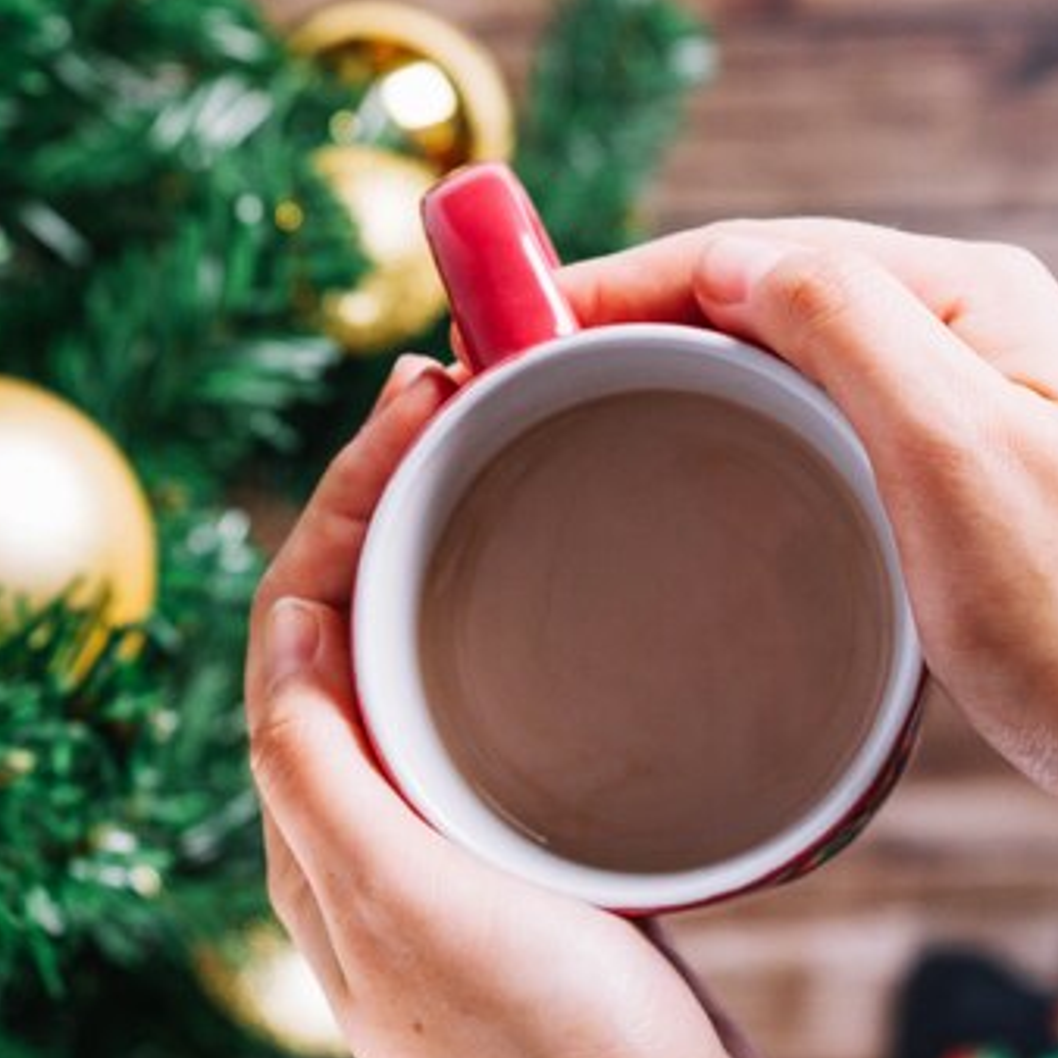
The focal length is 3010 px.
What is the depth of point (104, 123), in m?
0.616
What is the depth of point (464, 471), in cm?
48.8
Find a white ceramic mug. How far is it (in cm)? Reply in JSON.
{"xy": [493, 421], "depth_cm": 48.3}
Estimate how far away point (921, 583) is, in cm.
46.7
